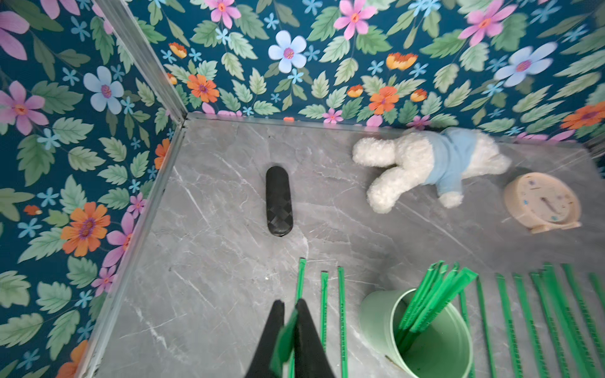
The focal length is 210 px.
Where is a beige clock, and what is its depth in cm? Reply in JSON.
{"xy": [541, 202], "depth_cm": 47.4}
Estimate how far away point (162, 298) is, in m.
0.45
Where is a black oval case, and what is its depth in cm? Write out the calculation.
Position in the image: (279, 200)
Edges: (277, 165), (280, 236)
Size in the image = √((280 − 277)² + (236 − 165)²) = 71 px
Physical size ≈ 16.6 cm
Distance from the camera = focal length × physical size ÷ size in the image = 210 × 16.6 ÷ 71 = 49.1 cm
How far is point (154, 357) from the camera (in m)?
0.40
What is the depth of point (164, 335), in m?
0.42
